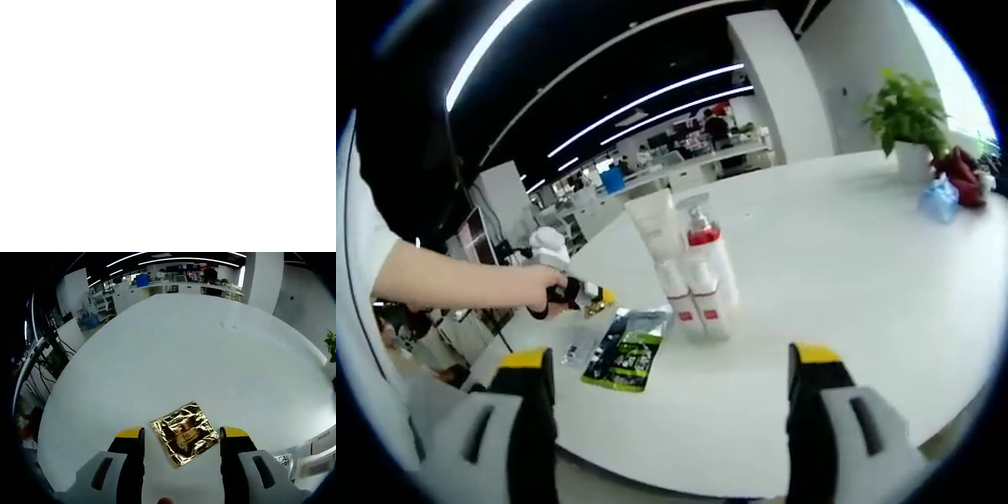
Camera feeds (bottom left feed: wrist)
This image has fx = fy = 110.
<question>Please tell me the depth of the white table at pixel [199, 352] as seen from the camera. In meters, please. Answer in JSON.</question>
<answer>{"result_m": 0.208}</answer>
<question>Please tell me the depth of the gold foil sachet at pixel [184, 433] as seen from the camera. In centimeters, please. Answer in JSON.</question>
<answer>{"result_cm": 12.2}</answer>
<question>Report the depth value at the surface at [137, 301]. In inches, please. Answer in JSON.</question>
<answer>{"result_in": 70.9}</answer>
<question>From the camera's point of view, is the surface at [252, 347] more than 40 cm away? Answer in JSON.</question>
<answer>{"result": false}</answer>
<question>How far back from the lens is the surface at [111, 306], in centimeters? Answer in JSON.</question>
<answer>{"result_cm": 200.4}</answer>
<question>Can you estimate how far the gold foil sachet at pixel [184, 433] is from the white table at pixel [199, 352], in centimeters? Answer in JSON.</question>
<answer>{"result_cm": 15.0}</answer>
